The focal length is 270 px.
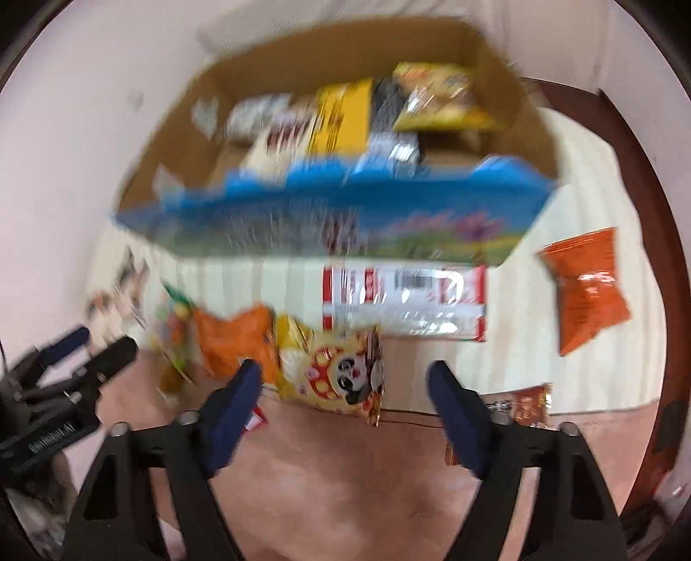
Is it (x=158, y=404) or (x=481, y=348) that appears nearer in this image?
(x=481, y=348)

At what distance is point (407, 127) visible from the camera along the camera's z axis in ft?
0.67

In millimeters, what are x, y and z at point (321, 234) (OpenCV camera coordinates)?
(-17, -41, 190)

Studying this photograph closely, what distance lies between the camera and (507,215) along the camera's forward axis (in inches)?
4.97

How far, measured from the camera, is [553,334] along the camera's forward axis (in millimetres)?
176

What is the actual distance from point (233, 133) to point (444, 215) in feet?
0.95

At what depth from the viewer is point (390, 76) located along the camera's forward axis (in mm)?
254

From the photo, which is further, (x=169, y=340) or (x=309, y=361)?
(x=169, y=340)

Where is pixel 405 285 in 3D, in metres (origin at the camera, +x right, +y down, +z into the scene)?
(0.051, -0.004, 0.219)

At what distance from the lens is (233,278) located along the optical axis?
0.27 m

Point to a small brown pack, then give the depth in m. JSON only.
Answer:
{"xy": [526, 401], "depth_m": 0.171}

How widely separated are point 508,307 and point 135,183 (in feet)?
1.26

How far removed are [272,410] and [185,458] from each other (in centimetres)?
20.5

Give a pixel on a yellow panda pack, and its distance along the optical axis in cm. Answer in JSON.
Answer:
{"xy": [340, 370], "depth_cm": 20.6}

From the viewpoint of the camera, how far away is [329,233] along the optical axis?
186 mm

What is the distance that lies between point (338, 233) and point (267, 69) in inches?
11.39

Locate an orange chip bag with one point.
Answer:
(584, 284)

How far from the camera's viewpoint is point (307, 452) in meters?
0.22

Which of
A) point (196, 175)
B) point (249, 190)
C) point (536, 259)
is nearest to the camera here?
point (249, 190)

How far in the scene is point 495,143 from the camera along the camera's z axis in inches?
7.32

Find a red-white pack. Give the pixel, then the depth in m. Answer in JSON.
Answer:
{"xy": [405, 302], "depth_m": 0.218}
